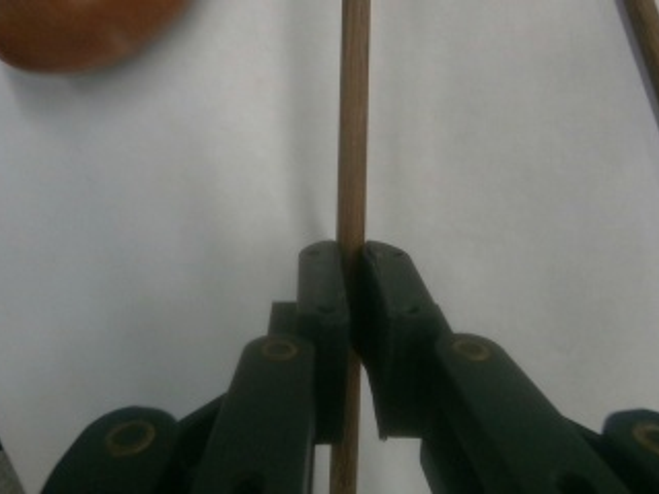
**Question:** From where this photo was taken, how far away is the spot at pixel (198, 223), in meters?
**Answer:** about 0.128 m

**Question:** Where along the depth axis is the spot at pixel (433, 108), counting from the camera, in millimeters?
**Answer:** about 132 mm

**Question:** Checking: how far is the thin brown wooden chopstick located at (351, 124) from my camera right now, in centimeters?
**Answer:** about 9.4 cm

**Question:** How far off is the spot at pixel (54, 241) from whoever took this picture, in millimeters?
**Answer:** about 124 mm

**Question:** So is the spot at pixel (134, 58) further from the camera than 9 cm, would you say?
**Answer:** yes

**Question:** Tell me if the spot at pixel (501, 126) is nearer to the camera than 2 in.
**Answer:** no

